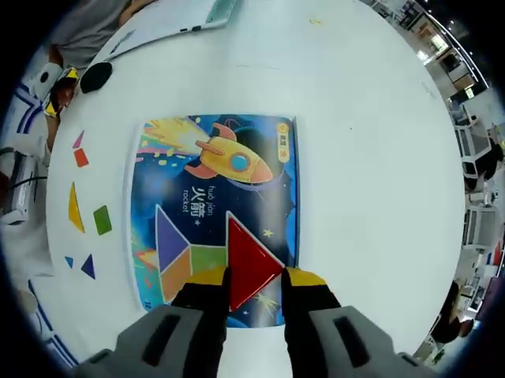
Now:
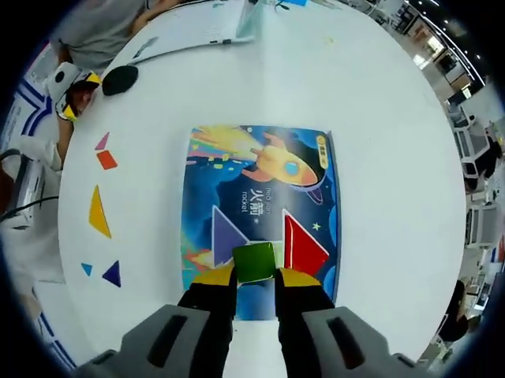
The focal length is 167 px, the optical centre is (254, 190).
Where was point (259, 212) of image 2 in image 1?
[200, 213]
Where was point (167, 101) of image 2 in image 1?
[132, 96]
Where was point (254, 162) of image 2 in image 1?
[198, 157]
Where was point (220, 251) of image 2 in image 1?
[164, 252]
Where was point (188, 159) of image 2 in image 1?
[137, 156]
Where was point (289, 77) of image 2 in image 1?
[260, 60]
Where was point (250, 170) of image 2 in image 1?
[193, 166]
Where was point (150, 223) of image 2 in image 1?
[112, 219]
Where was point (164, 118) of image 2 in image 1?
[128, 114]
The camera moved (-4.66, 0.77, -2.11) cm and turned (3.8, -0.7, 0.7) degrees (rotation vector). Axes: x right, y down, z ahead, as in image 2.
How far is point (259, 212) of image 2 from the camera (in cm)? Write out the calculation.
Match in image 1: (200, 213)
Lens distortion: small
With the camera's turn undone = (200, 213) rotated by (-3.8, 0.7, -0.7) degrees = (202, 225)
Disparity in x = 202 - 259 = -57 px
Pixels from centre = 202 - 254 = -52 px
Depth = (focal length * move right - pixels from centre * move ahead) / disparity = (167 * (-4.66) - (-52) * (-2.11)) / (-57) = (-778.22 - 109.72) / (-57) = -887.94 / (-57) = 15.6 cm
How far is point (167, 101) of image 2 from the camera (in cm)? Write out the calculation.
Match in image 1: (132, 96)
Lens distortion: too large to triangulate
Depth by eye ~ 19.1 cm
